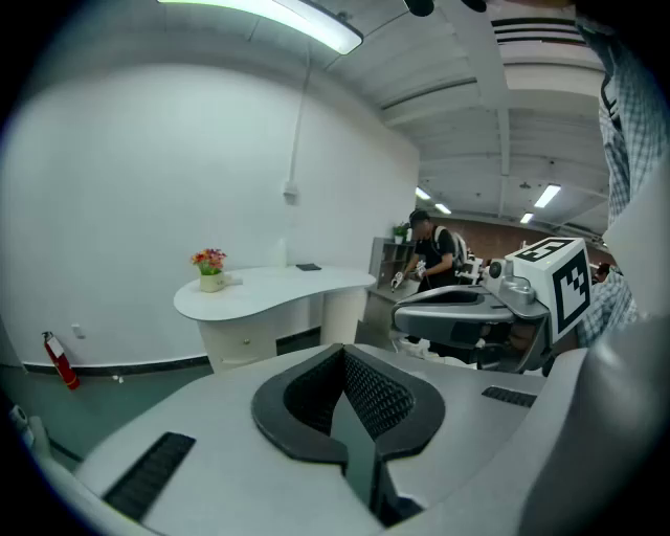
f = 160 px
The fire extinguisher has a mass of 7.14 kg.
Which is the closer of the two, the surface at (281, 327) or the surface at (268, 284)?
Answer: surface at (268, 284)
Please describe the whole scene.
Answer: A gripper fills the foreground of a bright room with white walls, with a curved white desk holding a pot of colorful flowers ahead of it. A red fire extinguisher is near the wall on the left. On the right, a person in dark clothes and a cap stands behind another piece of robotic equipment and a cube with black-and-white markers.
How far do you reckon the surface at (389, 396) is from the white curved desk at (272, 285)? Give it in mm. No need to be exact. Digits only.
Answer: 815
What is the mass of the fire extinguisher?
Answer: 7.14 kg
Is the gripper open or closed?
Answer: It is open.
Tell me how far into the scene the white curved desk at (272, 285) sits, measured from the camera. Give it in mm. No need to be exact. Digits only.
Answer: 790
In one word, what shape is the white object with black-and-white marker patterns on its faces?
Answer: Cube
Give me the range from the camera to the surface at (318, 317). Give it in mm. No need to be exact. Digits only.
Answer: 1526
